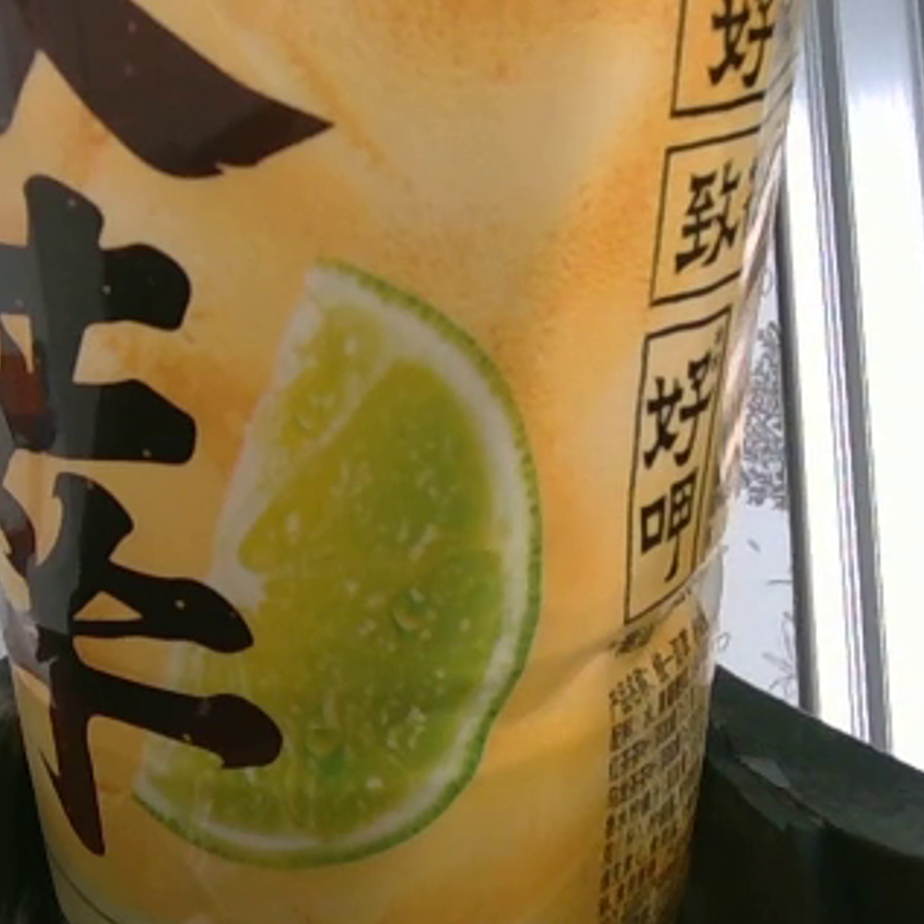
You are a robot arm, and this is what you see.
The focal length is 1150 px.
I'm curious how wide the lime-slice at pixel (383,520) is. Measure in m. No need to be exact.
0.02 m

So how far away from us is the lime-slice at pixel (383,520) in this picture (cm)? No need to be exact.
6 cm

